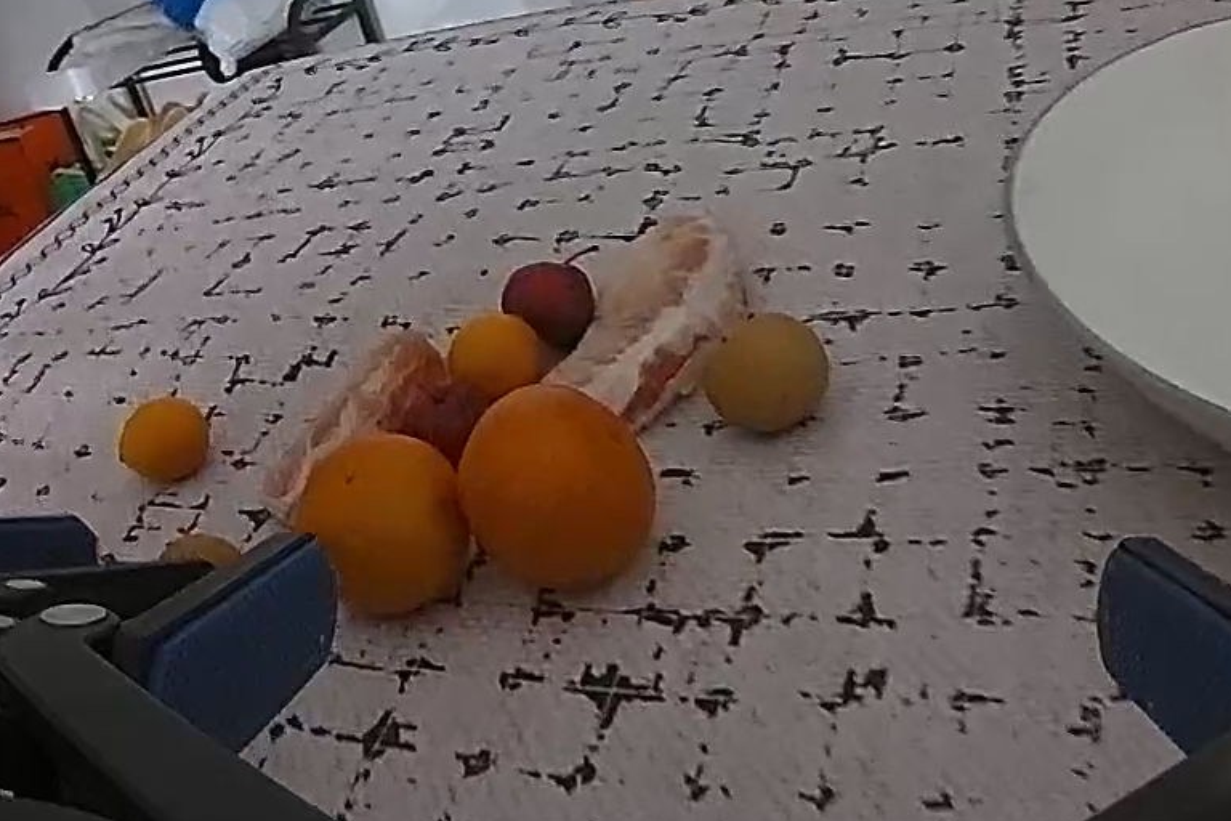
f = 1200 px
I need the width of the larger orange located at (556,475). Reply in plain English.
For the larger orange located at (556,475), the width is 0.041 metres.
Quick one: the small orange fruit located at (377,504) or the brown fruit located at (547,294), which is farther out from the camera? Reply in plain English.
Measured from the camera, the farther of the brown fruit located at (547,294) and the small orange fruit located at (377,504) is the brown fruit.
